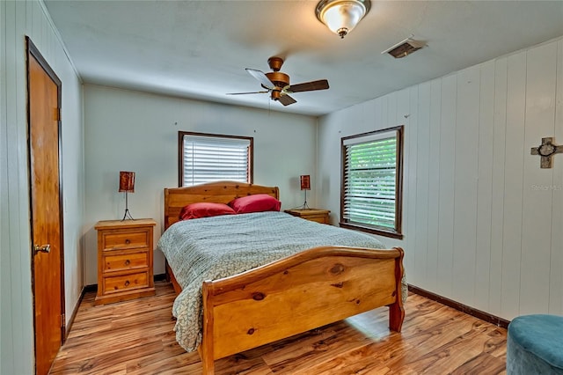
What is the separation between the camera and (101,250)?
117 inches

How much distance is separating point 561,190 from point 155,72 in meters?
3.88

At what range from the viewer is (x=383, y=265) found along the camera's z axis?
234 centimetres

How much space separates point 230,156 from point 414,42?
283 cm

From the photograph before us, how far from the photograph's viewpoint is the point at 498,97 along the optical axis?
101 inches

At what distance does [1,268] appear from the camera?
117cm

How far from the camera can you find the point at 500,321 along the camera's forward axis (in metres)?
2.55

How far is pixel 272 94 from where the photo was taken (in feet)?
8.82

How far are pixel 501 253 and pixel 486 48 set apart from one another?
185cm

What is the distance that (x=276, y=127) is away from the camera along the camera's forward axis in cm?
461

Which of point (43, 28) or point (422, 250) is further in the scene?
point (422, 250)

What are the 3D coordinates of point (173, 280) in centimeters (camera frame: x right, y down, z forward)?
(-117, 100, 295)

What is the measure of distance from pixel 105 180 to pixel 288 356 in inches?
116

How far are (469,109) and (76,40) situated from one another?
3663mm

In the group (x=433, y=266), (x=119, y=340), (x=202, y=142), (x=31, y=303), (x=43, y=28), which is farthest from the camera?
(x=202, y=142)

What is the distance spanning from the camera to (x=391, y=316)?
8.12ft

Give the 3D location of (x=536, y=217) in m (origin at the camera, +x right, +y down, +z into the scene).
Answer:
(2.17, 0.26, 2.32)

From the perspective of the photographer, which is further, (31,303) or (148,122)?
(148,122)

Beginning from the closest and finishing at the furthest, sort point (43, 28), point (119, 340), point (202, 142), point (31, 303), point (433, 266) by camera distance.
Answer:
point (31, 303), point (43, 28), point (119, 340), point (433, 266), point (202, 142)

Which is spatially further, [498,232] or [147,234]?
[147,234]

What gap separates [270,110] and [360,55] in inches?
86.8

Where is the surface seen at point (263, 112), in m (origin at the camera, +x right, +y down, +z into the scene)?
(-0.30, -1.23, 4.46)

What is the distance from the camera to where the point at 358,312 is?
224cm
